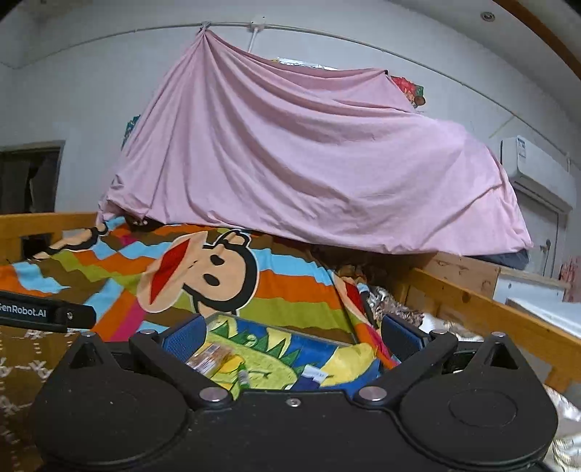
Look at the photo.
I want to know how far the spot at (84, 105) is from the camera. 103.7cm
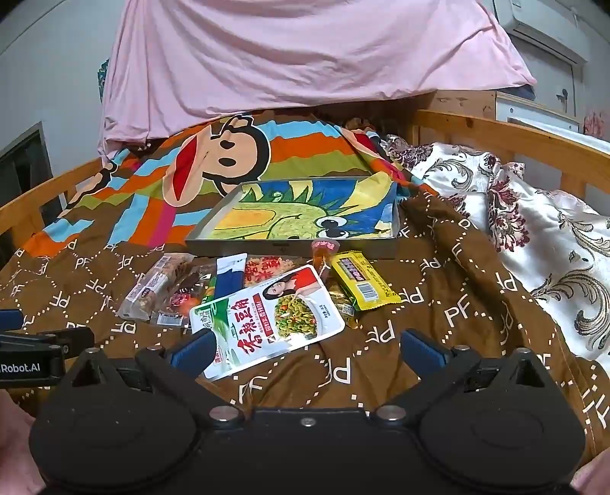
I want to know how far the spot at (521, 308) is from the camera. 19.7cm
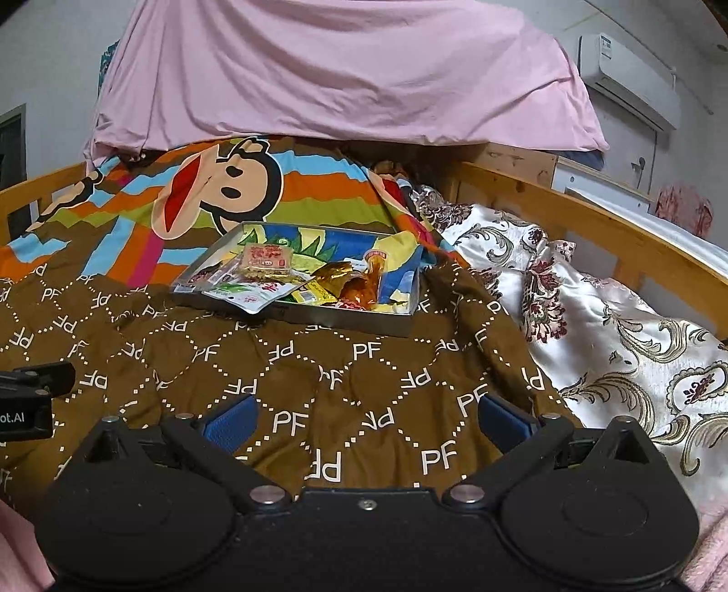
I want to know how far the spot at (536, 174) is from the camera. 60.2cm
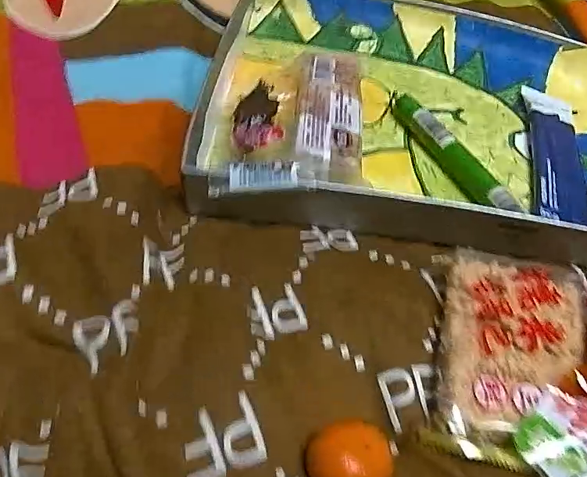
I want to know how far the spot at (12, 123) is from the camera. 32.5cm
